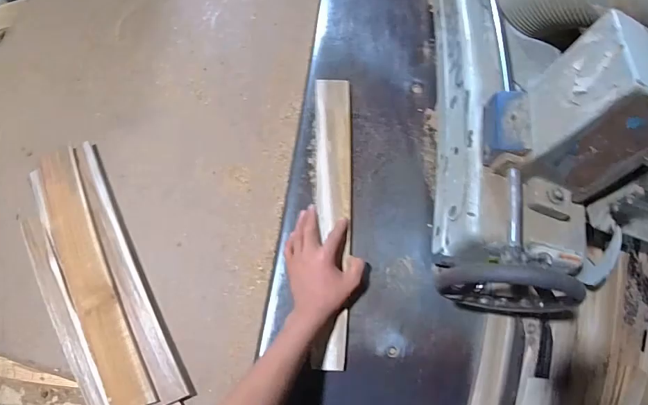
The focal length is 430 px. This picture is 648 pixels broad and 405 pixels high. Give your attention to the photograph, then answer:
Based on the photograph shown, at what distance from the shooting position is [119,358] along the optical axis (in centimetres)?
56.2

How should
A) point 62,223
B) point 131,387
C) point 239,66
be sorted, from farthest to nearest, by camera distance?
1. point 239,66
2. point 62,223
3. point 131,387

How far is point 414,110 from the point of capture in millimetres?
780

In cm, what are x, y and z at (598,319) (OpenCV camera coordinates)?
(51.0, 18.3, 64.0)

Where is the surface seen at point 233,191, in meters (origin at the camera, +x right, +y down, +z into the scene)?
(-0.154, -0.020, 0.717)

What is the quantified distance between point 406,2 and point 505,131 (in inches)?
19.88

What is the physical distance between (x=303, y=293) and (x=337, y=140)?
0.271 metres

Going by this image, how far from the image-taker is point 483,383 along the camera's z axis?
0.616m

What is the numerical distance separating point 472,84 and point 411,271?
31.6cm

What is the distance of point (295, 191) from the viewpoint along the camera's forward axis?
710mm

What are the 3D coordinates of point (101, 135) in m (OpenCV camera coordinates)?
(-0.422, -0.144, 0.739)

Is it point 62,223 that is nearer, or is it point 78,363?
point 78,363

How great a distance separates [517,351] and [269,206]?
47.5 cm

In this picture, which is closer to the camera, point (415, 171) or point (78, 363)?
point (78, 363)

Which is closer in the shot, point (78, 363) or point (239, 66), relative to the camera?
point (78, 363)

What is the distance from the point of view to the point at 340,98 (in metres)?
0.755

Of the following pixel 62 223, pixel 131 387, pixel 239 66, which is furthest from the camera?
pixel 239 66

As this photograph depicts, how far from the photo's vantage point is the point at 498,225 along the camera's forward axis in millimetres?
552

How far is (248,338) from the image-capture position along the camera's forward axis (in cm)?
62.9

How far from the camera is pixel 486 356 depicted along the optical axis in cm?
63.4

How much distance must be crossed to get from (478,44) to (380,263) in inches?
16.14

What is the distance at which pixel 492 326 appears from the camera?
2.164 ft

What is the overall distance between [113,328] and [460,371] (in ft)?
1.828
